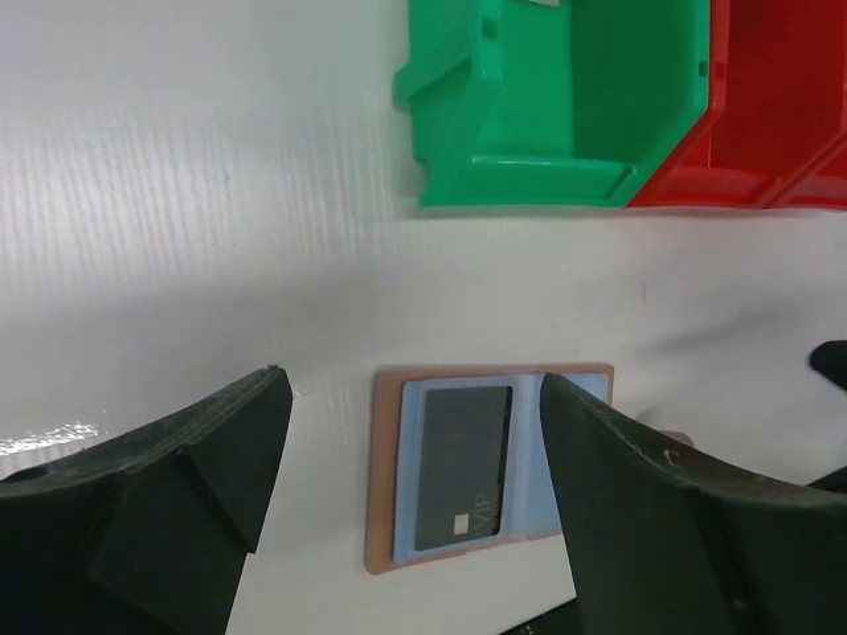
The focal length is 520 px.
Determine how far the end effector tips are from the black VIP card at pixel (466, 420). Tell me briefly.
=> About 0.133 meters straight-line.
